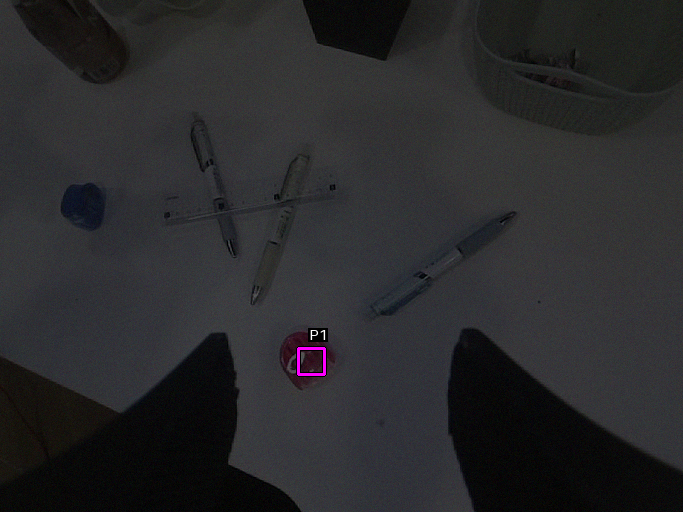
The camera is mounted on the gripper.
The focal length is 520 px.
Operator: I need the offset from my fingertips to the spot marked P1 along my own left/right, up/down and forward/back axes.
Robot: left: 17 mm, down: 182 mm, forward: 228 mm
